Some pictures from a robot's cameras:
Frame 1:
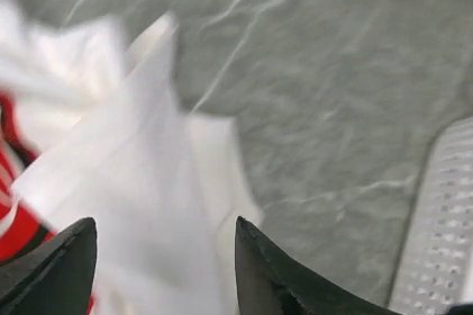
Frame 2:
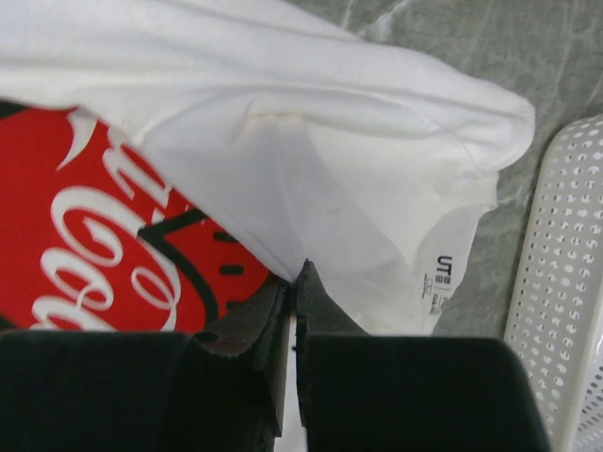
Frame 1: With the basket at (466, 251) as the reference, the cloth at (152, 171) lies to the left in the picture.
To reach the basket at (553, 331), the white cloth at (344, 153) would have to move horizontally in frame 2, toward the right.
